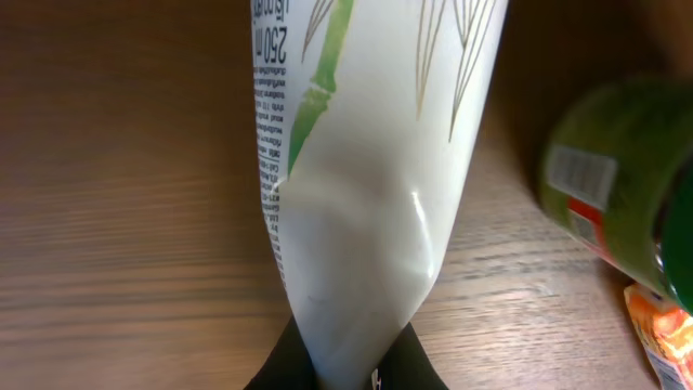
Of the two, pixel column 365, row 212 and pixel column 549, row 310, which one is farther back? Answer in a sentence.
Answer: Of pixel column 365, row 212 and pixel column 549, row 310, the more distant from the viewpoint is pixel column 549, row 310.
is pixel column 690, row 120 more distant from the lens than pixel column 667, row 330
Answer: no
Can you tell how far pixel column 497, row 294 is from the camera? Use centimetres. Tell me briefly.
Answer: Pixel column 497, row 294 sits 16.3 centimeters from the camera.
